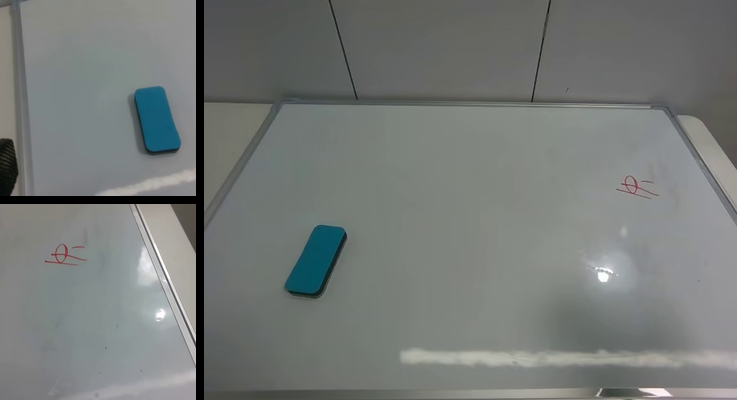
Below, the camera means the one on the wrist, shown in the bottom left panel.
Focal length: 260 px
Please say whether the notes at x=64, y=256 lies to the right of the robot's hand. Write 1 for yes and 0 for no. 0
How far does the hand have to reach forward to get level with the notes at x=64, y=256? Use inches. 15
